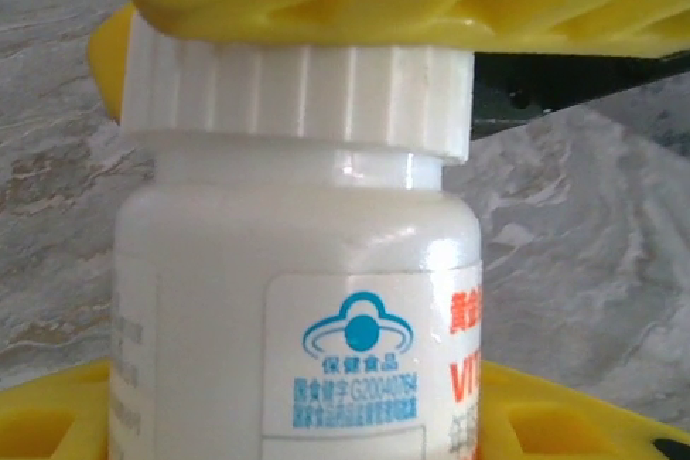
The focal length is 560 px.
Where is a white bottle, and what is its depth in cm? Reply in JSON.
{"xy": [294, 343], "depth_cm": 5.4}
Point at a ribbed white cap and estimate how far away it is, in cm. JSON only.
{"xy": [405, 98], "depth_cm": 5.8}
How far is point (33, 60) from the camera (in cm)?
41.0
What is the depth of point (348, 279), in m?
0.05
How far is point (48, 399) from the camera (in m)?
0.07
